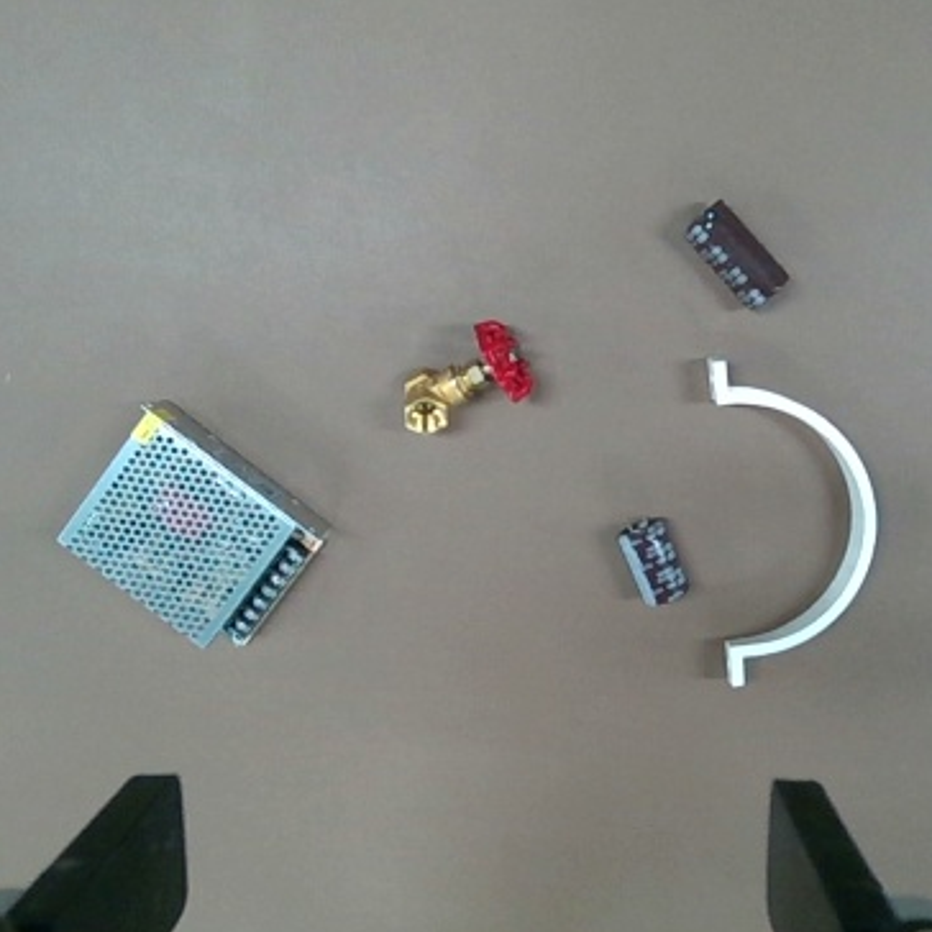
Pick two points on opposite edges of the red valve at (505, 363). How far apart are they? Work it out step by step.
Real size ≈ 4.9 cm
Opposite edges: (484, 320), (523, 398)
Size in the image = √((523 - 484)² + (398 - 320)²) = 87 px
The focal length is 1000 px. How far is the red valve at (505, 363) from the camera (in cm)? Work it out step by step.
Depth = focal length · real size / size in the image = 1000 · 4.9 / 87 = 56.3 cm
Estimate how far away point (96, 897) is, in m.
0.12
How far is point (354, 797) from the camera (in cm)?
64.1
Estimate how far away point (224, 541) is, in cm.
59.1
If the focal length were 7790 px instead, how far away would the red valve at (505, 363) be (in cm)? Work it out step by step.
Depth = focal length · real size / size in the image = 7790 · 4.9 / 87 = 438.7 cm
